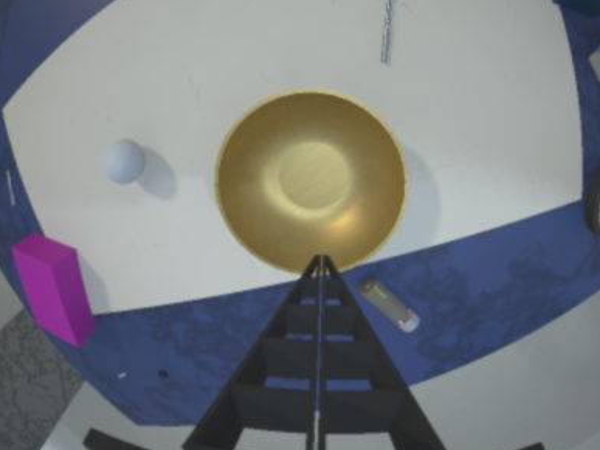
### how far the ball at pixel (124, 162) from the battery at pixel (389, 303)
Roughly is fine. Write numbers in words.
ten inches

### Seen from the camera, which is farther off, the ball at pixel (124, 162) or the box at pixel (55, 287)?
the box

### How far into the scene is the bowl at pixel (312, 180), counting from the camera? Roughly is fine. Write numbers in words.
nine inches

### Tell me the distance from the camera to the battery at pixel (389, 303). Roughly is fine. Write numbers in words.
ten inches

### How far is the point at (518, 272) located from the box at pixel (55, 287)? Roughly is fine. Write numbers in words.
twenty-one inches

